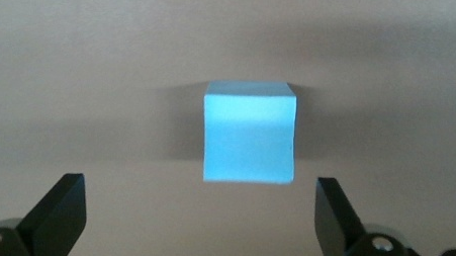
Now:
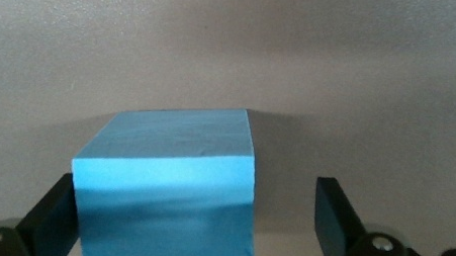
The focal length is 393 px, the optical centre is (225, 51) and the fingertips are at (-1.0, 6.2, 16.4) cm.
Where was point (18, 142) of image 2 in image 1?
[146, 96]
